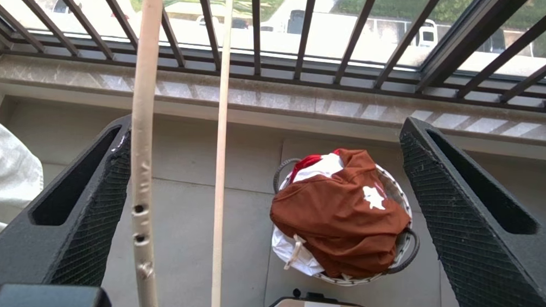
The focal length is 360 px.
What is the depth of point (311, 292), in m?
1.140
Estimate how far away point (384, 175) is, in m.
1.015
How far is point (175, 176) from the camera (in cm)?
138.8
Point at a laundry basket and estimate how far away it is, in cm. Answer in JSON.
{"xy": [393, 188], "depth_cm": 100.6}
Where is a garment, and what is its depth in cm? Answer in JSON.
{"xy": [337, 210], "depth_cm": 87.5}
